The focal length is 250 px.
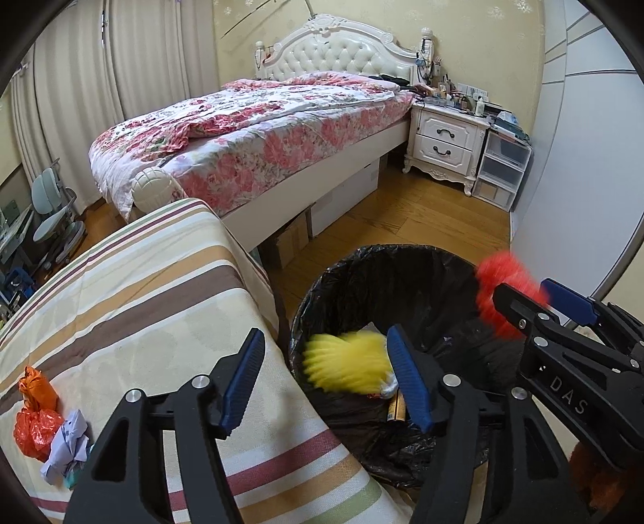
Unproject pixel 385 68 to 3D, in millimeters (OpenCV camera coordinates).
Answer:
(476, -1600, 1420)

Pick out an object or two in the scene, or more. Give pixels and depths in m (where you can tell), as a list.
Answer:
- chair (52, 214)
- white nightstand (447, 141): 1.298 m
- orange bag (34, 406)
- striped bedcover (141, 290): 0.175 m
- floral bed (262, 133): 0.589 m
- trash bin (387, 252): 0.297 m

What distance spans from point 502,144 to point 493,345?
1.563 meters

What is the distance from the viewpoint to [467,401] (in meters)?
0.060

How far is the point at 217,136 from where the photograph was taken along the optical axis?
537 mm

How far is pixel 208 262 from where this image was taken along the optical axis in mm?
199

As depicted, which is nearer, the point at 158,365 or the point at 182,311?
the point at 158,365

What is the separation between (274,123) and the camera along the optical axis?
2.048 ft

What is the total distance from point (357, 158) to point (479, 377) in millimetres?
1066

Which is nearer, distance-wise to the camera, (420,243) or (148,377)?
(148,377)

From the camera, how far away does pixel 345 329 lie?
32.2cm

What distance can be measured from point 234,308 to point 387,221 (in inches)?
46.70

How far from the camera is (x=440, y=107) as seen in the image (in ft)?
3.940

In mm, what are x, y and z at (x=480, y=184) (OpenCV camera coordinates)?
(1065, -594, 1377)

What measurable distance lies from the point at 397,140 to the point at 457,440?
1666 mm

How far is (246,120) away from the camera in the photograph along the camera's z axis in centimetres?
60.1

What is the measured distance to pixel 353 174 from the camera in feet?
3.662

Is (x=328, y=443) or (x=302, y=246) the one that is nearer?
(x=328, y=443)
